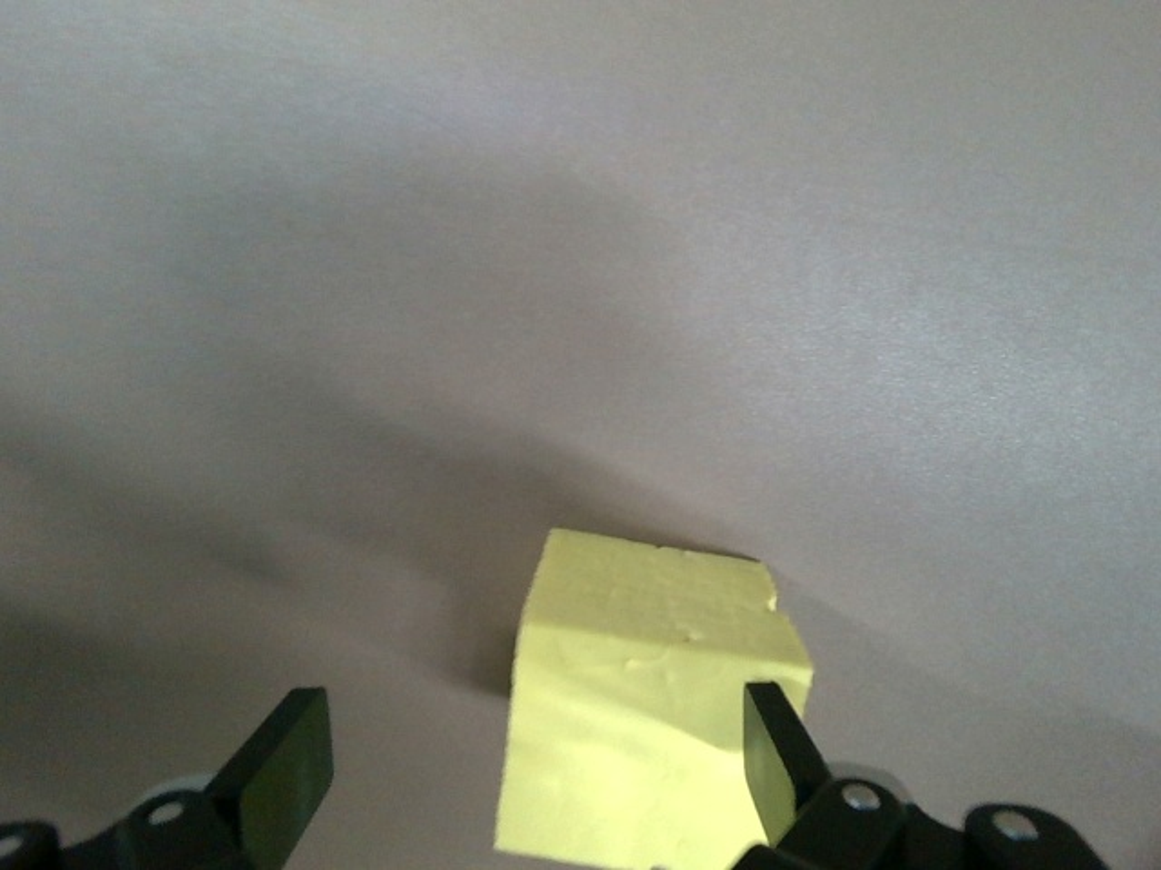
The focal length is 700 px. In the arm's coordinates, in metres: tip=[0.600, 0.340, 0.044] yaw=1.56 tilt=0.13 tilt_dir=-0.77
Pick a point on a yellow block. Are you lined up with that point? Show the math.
Yellow block: pixel (643, 715)
Spot straight below the gripper: (538, 693)
Offset right in the picture ≈ 0.024 m
Offset up in the picture ≈ 0.006 m (measured parallel to the ground, though from here the point appears below the landing spot)
Picture right, in the arm's axes = (cos(yaw), sin(yaw)) = (cos(1.56), sin(1.56)) = (0.011, 1.000)
Picture up, in the arm's axes = (-sin(yaw), cos(yaw)) = (-1.000, 0.011)
Move = offset right × picture right + offset up × picture up = 0.024 × (0.011, 1.000) + 0.006 × (-1.000, 0.011) = (-0.006, 0.024) m
Goal = tip + move = (0.600, 0.340) + (-0.006, 0.024) = (0.594, 0.364) m
Distance to move = √((-0.006)² + 0.024²) = 0.025 m
Lined up (within 0.02 m)? 0.025 ≥ 0.02, so no
